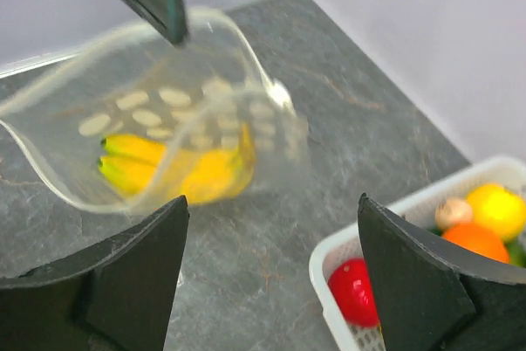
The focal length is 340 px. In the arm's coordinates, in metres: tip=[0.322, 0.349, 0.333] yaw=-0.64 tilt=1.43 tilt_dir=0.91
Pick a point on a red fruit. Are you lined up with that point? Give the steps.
Red fruit: at (350, 281)
Spot straight below the gripper: (235, 315)
Gap right in the image ≈ 0.121 m
Gap up in the image ≈ 0.024 m
Image right, in the arm's axes = (cos(yaw), sin(yaw)) = (cos(-0.64), sin(-0.64)) = (0.802, -0.597)
Image up, in the arm's axes = (-sin(yaw), cos(yaw)) = (0.597, 0.802)
Move = gap right × image right + gap up × image up = 0.121 × (0.802, -0.597) + 0.024 × (0.597, 0.802) = (0.111, -0.053) m
Target = tip + move = (0.322, 0.349) + (0.111, -0.053) = (0.433, 0.296) m
Distance to move = √(0.111² + (-0.053)²) = 0.123 m
Lined up (within 0.02 m)? 0.123 ≥ 0.02, so no
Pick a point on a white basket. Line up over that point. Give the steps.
White basket: at (510, 169)
Spot straight below the gripper: (235, 315)
Gap right in the image ≈ 0.359 m
Gap up in the image ≈ 0.170 m
Image right, in the arm's axes = (cos(yaw), sin(yaw)) = (cos(-0.64), sin(-0.64)) = (0.802, -0.597)
Image up, in the arm's axes = (-sin(yaw), cos(yaw)) = (0.597, 0.802)
Move = gap right × image right + gap up × image up = 0.359 × (0.802, -0.597) + 0.170 × (0.597, 0.802) = (0.389, -0.078) m
Target = tip + move = (0.322, 0.349) + (0.389, -0.078) = (0.711, 0.271) m
Distance to move = √(0.389² + (-0.078)²) = 0.397 m
Lined up to begin with (within 0.02 m)? 0.397 ≥ 0.02, so no
